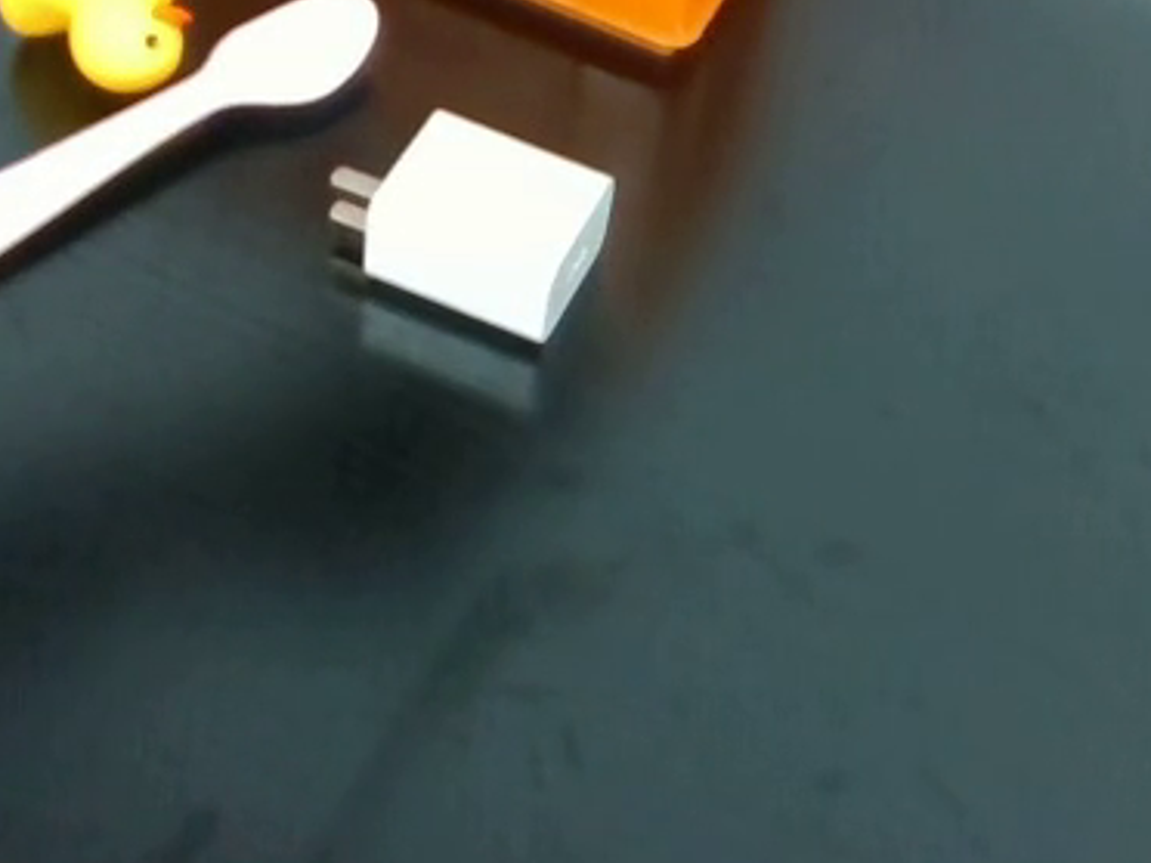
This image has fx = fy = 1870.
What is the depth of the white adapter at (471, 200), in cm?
52.2
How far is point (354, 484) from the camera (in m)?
0.47
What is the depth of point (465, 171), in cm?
50.8
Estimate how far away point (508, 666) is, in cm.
44.6
